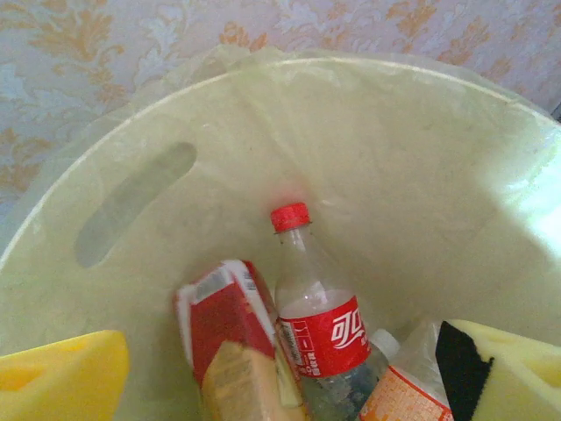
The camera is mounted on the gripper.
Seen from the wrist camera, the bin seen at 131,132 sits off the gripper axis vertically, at 3 cm up.
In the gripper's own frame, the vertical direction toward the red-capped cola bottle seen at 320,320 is down.
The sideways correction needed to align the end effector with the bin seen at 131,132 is 7 cm left.
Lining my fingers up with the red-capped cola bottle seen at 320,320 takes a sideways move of 3 cm right.
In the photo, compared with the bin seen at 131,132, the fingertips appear lower.
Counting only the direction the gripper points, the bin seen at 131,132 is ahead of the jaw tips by 10 cm.
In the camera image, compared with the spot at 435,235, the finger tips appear lower.
